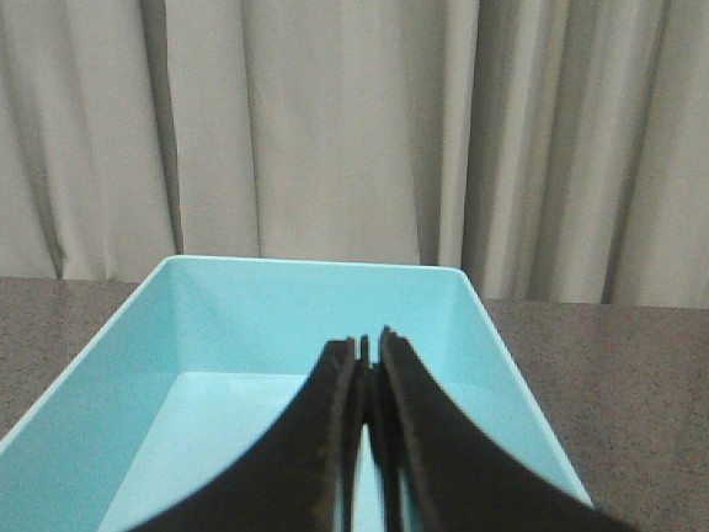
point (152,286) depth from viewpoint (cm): 44
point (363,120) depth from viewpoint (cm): 64
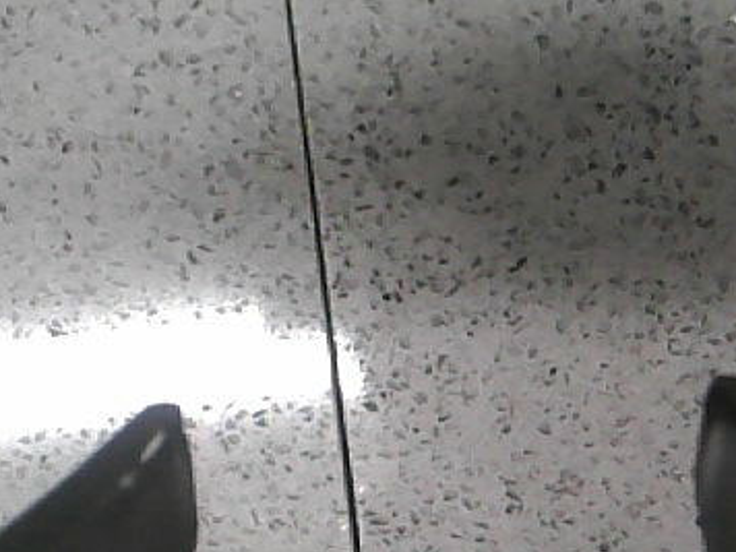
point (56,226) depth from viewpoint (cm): 22
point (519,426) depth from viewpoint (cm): 23
